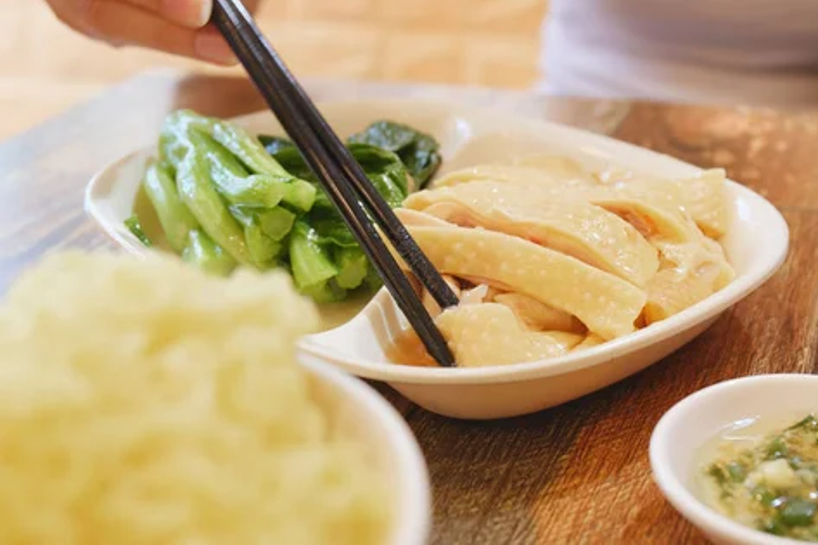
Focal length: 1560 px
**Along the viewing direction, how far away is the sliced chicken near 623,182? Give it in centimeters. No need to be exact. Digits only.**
67

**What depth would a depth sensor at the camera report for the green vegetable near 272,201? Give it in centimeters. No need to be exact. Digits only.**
62

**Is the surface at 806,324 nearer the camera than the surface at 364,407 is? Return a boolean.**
false

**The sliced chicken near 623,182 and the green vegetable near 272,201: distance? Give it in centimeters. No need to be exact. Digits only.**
15

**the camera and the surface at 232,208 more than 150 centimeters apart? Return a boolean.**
false

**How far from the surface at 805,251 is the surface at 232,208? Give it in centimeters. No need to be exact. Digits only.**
25

